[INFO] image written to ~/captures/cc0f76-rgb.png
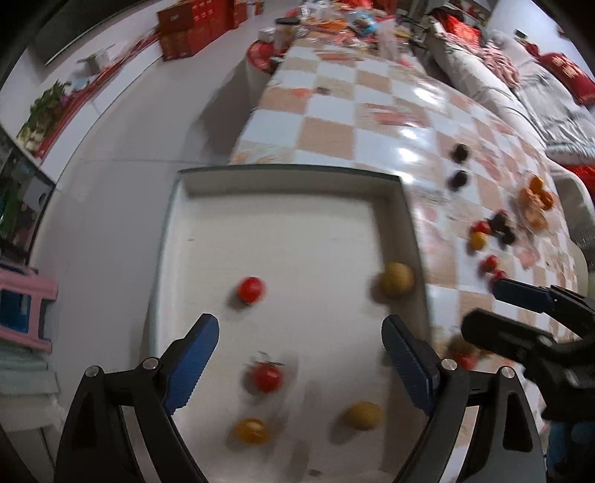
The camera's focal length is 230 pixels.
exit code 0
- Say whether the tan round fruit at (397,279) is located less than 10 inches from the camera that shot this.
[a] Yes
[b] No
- a
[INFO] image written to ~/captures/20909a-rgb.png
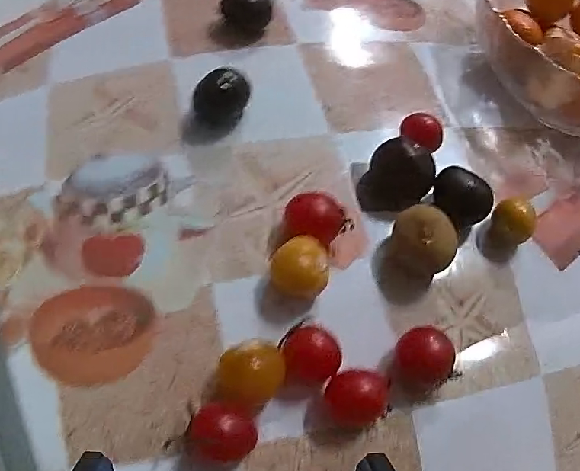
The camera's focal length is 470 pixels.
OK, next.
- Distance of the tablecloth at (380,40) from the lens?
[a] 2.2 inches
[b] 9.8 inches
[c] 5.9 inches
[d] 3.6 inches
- b
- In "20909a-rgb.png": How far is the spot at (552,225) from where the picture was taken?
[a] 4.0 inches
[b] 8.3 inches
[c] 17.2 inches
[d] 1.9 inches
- b
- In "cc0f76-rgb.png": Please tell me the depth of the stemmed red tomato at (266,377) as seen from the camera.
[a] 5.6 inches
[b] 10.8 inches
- a
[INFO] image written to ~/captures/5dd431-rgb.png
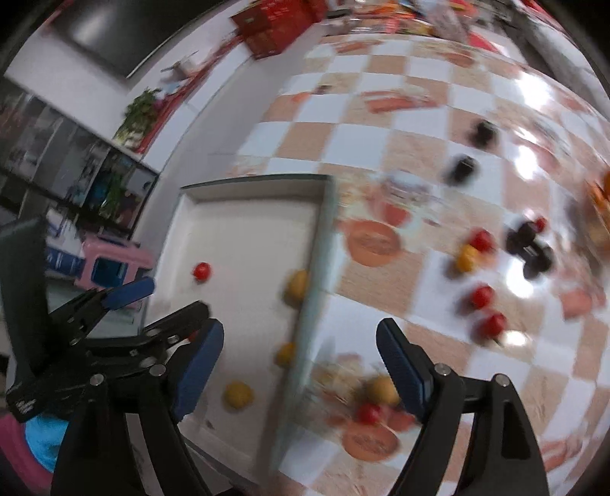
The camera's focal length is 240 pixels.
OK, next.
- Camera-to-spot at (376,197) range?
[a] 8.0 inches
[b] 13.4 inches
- a
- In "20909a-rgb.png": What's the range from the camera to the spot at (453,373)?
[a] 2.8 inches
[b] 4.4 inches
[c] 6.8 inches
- c
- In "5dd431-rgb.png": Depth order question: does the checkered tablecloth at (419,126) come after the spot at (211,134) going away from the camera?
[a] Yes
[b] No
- b
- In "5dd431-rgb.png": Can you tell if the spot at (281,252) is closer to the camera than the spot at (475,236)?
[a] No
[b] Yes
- a
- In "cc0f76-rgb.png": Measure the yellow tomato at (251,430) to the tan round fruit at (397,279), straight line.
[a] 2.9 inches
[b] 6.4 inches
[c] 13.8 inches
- b
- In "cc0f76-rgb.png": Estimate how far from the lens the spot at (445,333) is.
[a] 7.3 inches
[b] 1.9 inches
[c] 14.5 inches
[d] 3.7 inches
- a
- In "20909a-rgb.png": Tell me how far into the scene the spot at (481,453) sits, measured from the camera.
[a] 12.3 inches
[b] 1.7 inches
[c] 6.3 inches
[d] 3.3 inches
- c
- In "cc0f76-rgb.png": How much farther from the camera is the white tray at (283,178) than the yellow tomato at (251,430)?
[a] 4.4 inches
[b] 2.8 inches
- b
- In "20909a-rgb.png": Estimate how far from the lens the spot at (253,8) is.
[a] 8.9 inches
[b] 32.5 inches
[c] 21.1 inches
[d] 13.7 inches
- a
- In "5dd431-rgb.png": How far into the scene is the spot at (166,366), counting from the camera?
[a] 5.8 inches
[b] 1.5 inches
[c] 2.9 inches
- c
